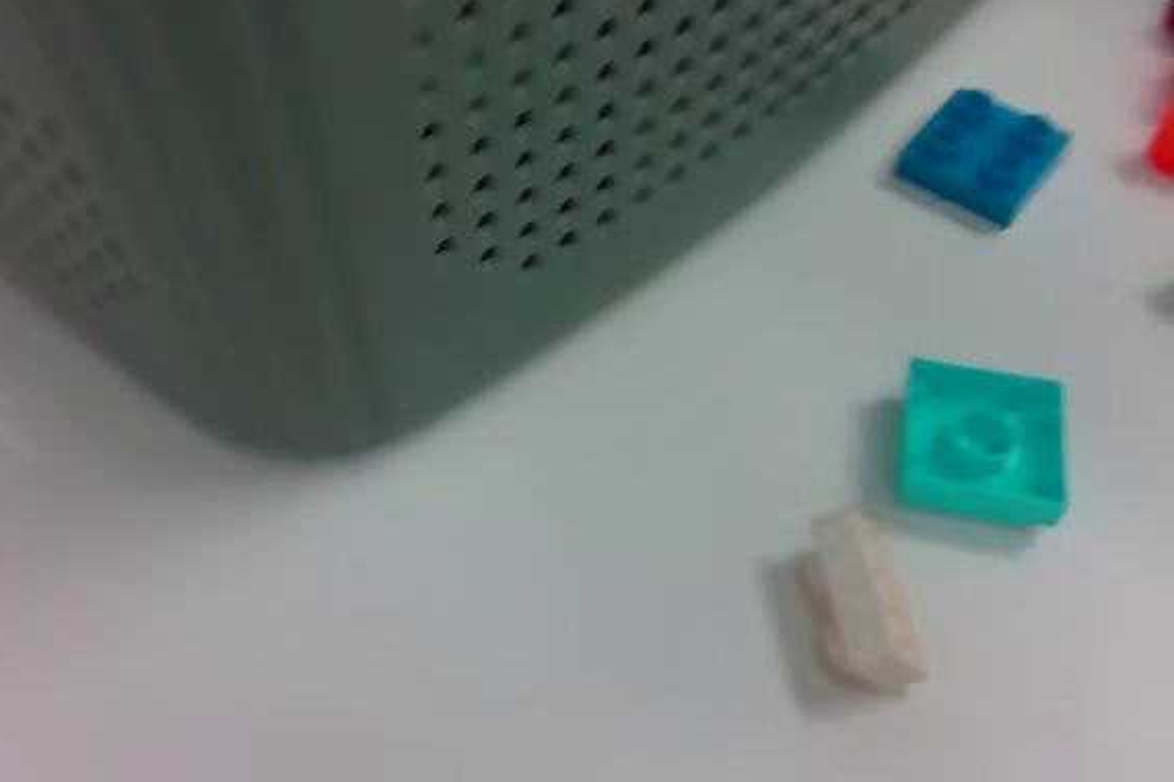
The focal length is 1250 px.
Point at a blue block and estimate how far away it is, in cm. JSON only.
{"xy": [983, 155], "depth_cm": 32.2}
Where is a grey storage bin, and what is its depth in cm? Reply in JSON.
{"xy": [330, 97], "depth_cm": 19.3}
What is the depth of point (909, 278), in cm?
30.9
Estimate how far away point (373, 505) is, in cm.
27.5
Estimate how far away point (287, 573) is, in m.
0.27
